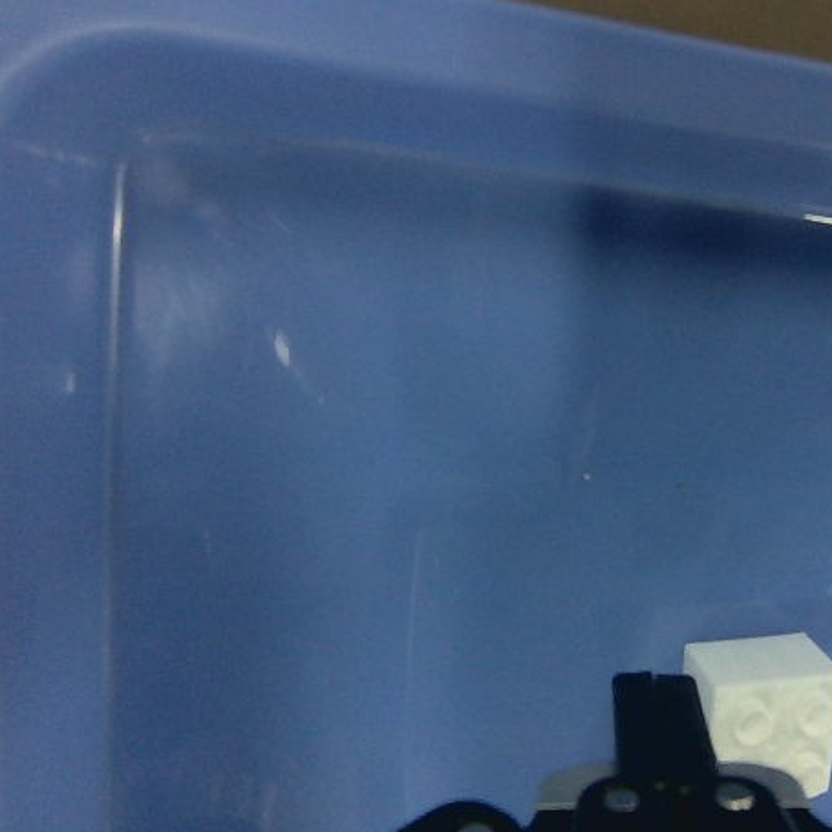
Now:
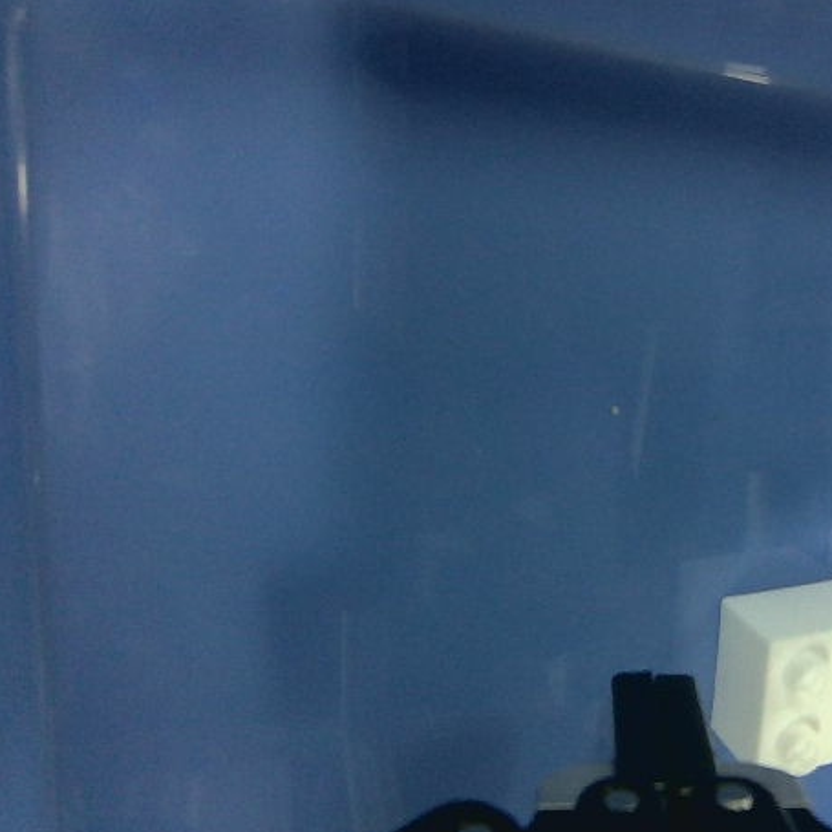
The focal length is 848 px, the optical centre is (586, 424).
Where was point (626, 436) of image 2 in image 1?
[599, 497]
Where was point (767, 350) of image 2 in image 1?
[730, 427]
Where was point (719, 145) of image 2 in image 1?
[685, 253]
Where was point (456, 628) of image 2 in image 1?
[445, 652]
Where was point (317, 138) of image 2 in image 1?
[340, 251]
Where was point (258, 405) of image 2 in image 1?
[286, 460]
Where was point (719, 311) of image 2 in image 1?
[685, 393]
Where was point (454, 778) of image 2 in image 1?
[440, 781]
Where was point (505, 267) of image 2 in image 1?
[494, 354]
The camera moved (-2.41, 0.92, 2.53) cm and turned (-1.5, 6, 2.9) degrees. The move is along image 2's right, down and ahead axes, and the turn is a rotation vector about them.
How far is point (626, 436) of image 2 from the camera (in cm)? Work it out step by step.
Match in image 1: (599, 497)
Lens distortion: small
Without the rotation = (599, 497) rotated by (1.5, -6, -2.9) degrees = (513, 476)
Parallax in x = 513 - 626 = -113 px
Pixels from centre = 513 - 586 = -73 px
Depth = (focal length * move right - pixels from centre * move ahead) / parallax = (848 * (-2.41) - (-73) * 2.53) / (-113) = (-2043.68 - (-184.69)) / (-113) = -1858.99 / (-113) = 16.5 cm
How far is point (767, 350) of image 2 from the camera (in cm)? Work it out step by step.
Match in image 1: (730, 427)
Lens distortion: small
Without the rotation = (730, 427) rotated by (1.5, -6, -2.9) degrees = (639, 400)
Parallax in x = 639 - 767 = -128 px
Pixels from centre = 639 - 586 = 53 px
Depth = (focal length * move right - pixels from centre * move ahead) / parallax = (848 * (-2.41) - 53 * 2.53) / (-128) = (-2043.68 - 134.09) / (-128) = -2177.77 / (-128) = 17.0 cm
